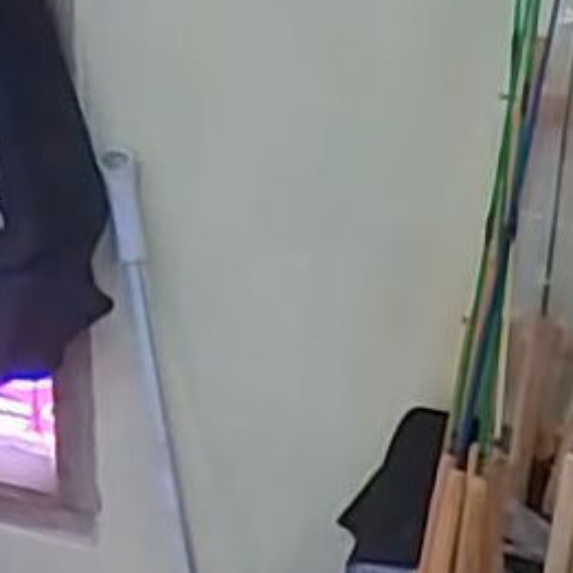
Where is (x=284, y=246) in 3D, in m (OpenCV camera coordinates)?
(-0.002, -0.042, 1.438)

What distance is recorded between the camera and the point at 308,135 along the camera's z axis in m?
1.380

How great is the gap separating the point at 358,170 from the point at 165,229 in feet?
1.287

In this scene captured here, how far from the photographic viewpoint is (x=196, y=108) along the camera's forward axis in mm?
1613

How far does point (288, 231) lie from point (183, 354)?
258mm

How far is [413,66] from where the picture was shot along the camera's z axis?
3.858 feet

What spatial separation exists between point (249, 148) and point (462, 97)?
0.419 m

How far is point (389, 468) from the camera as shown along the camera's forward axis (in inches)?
50.54

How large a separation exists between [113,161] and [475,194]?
322 millimetres

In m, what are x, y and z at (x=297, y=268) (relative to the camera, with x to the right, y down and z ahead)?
(0.012, -0.018, 1.420)

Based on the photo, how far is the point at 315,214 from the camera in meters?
1.391

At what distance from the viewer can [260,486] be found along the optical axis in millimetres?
1578

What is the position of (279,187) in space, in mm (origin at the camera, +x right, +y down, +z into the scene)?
(-7, -105, 1436)

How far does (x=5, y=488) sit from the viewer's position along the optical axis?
57.59 inches

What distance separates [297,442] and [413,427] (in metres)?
0.279

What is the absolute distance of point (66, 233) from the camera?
1.195m

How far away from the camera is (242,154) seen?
4.976 feet

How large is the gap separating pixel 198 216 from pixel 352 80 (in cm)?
36.3
